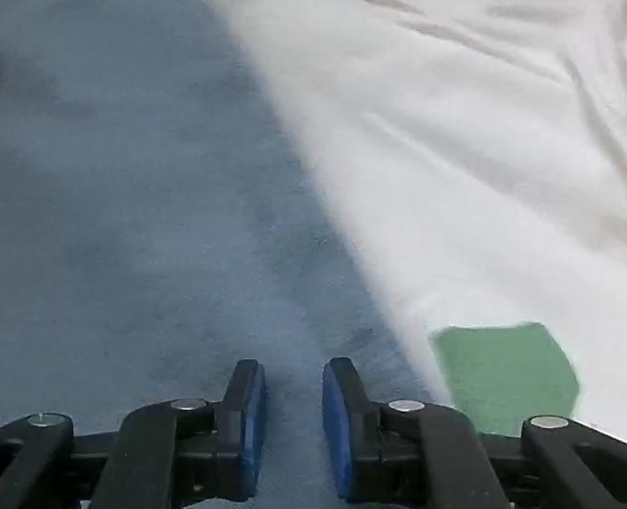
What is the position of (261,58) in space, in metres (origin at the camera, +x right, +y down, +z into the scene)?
(-0.019, -0.071, 0.231)

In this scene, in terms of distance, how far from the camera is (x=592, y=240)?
0.191m

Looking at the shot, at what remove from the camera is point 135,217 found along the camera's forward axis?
0.602ft

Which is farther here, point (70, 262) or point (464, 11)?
point (464, 11)

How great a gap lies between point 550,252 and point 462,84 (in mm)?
69

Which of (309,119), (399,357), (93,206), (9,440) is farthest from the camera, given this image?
(309,119)

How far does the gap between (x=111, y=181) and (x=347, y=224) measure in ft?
0.238

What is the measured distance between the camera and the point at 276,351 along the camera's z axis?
0.164 meters

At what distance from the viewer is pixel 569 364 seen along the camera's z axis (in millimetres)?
174

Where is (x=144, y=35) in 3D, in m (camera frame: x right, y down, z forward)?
(-0.058, -0.074, 0.211)

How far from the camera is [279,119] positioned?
19.7 centimetres

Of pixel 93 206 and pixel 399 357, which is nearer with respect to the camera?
pixel 399 357

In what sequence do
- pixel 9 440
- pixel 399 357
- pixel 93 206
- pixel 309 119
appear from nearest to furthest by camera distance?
1. pixel 9 440
2. pixel 399 357
3. pixel 93 206
4. pixel 309 119

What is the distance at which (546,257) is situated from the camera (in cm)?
19.1

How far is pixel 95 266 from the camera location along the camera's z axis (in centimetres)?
17.8

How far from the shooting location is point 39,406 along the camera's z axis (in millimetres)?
162

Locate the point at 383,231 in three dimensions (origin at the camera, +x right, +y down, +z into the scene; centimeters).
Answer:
(2.1, -0.7, 20.0)

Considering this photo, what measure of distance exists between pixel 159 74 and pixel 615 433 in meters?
0.176

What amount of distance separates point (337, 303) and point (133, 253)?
0.193 feet

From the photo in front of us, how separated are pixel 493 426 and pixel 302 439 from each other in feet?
0.183

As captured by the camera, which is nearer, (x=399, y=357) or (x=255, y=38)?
(x=399, y=357)

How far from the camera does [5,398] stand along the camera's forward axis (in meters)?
0.164

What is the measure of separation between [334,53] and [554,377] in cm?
13.6
